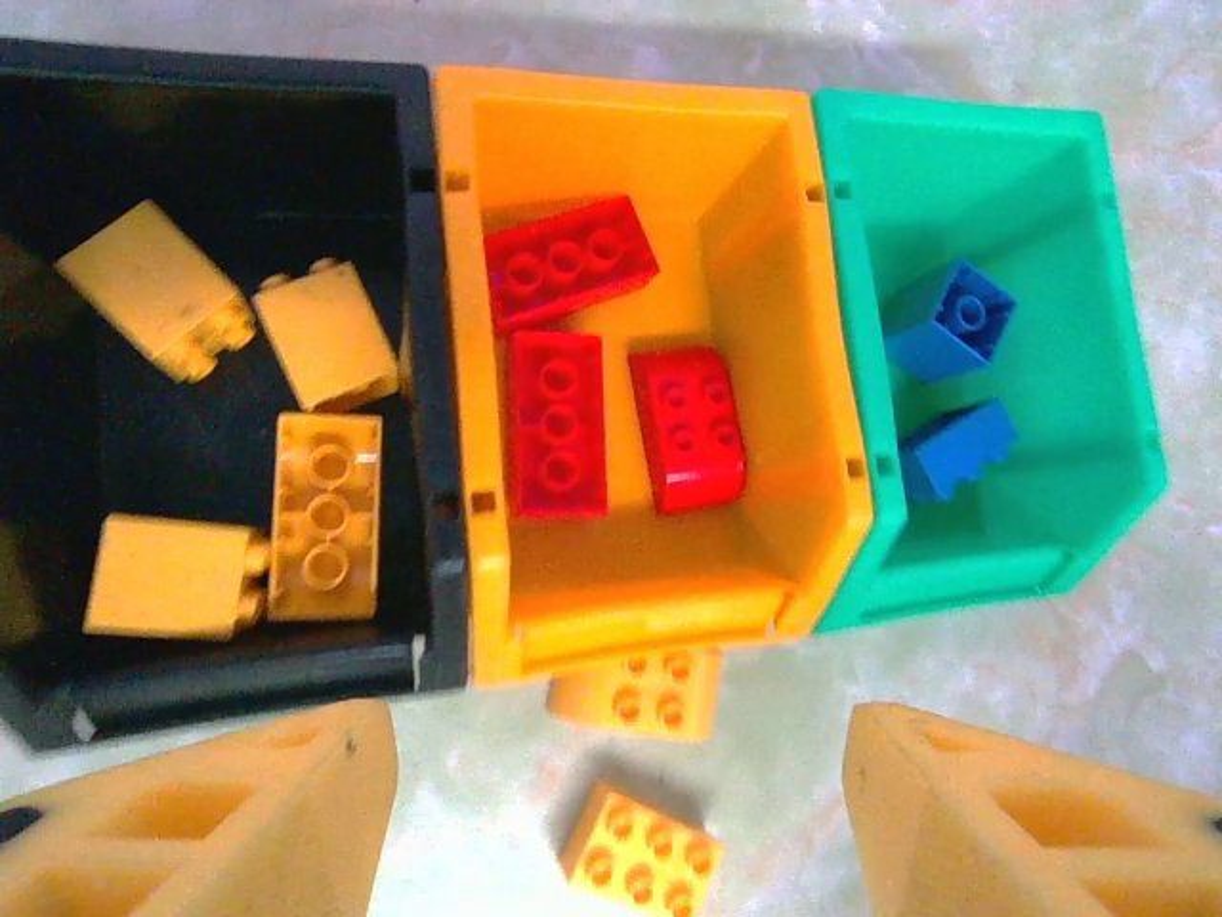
If the blue lego at (944, 323) is struck on the side facing toward the red lego at (575, 258), which way does it get knocked from the camera's view, right or left?
Answer: right
Is a small rightward camera yaw a good way to centre the blue lego at (944, 323)?
Answer: yes
In which direction, right or left, would the black bin at (287, 163) travel across the frame if it were taken away from the middle?
Answer: left
Shooting from very close at one fixed distance, which of the blue lego at (944, 323) or the orange bin at (718, 170) would need more photos stitched together to cover all of it?
Answer: the orange bin
On a crowded shelf, which would be easier to squeeze into a gap, the blue lego at (944, 323) or the orange bin at (718, 170)?
Answer: the blue lego
